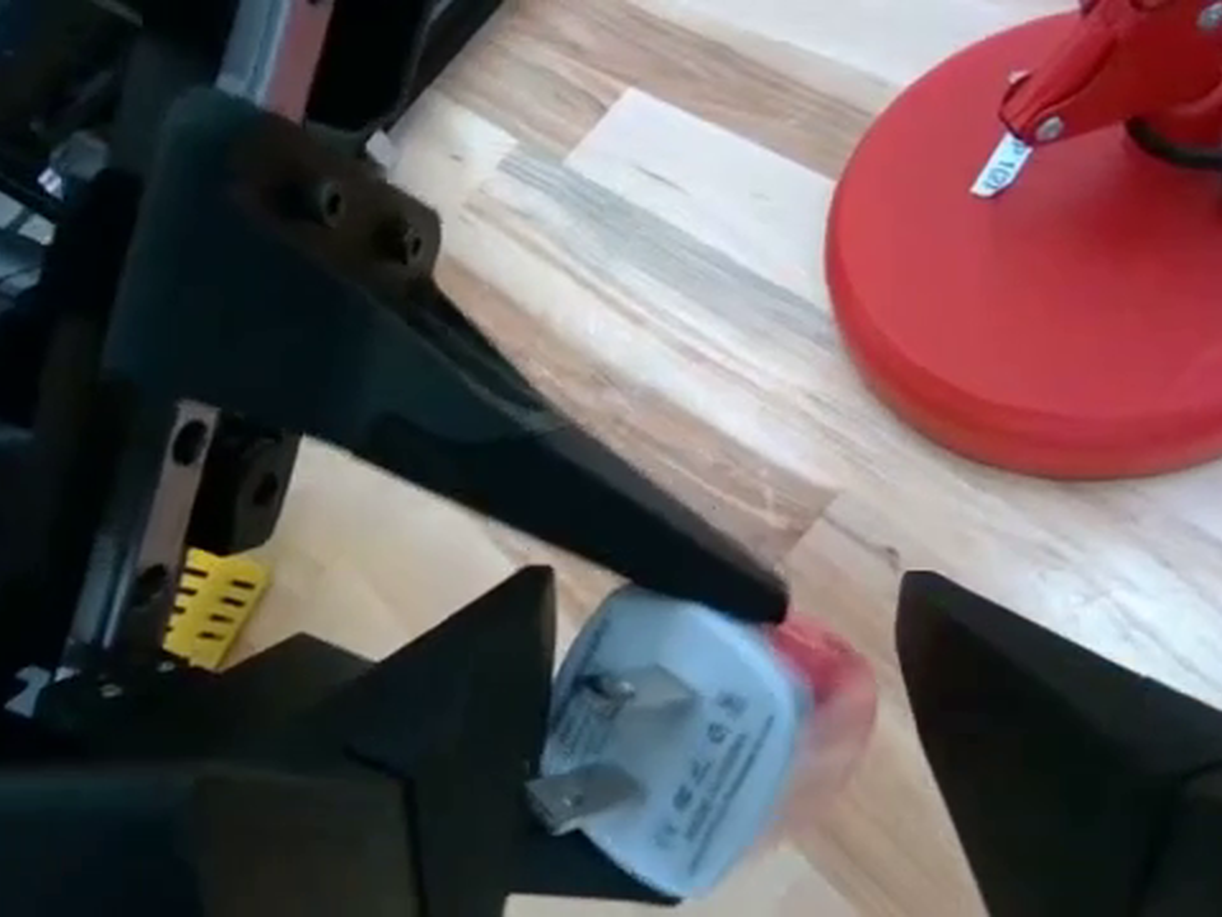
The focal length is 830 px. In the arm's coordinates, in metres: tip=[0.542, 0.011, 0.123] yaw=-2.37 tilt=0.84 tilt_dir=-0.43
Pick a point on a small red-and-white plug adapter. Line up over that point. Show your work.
Small red-and-white plug adapter: pixel (691, 729)
Spot straight below the gripper: (733, 604)
Gap right in the picture ≈ 0.000 m
Gap up in the picture ≈ -0.018 m
Picture right, in the arm's axes = (cos(yaw), sin(yaw)) = (cos(-2.37), sin(-2.37)) = (-0.717, -0.697)
Picture up, in the arm's axes = (-sin(yaw), cos(yaw)) = (0.697, -0.717)
Move = gap right × picture right + gap up × picture up = 0.000 × (-0.717, -0.697) + (-0.018) × (0.697, -0.717) = (-0.013, 0.013) m
New position = tip + move = (0.542, 0.011) + (-0.013, 0.013) = (0.529, 0.024) m
Distance to move = √((-0.013)² + 0.013²) = 0.018 m
Lined up already (within 0.02 m)? 0.018 < 0.02, so yes
